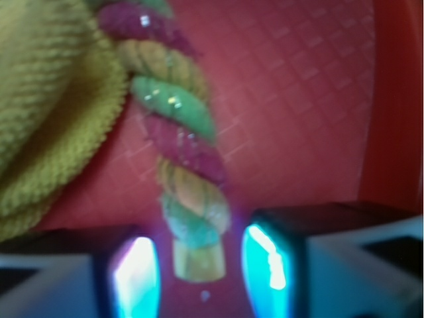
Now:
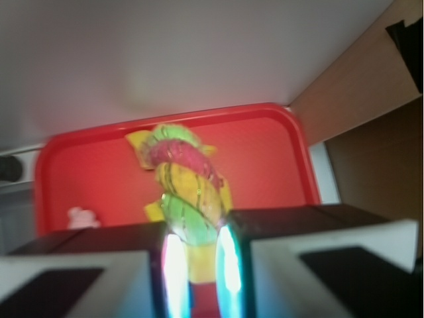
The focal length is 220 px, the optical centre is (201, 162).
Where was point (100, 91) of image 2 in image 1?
out of view
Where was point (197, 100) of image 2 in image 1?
out of view
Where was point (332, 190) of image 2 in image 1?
out of view
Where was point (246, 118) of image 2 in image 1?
out of view
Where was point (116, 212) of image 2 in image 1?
out of view
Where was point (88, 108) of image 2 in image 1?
out of view
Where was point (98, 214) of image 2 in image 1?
out of view
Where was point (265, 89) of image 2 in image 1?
out of view
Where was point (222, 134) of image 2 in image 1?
out of view
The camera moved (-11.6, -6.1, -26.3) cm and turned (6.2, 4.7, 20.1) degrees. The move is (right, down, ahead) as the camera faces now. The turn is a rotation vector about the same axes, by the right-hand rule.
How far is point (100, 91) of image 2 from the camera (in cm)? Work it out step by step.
Same point in image 1: out of view, so can't triangulate
Depth: about 24.9 cm
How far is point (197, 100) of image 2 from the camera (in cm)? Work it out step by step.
Same point in image 1: out of view, so can't triangulate
Depth: about 30.9 cm
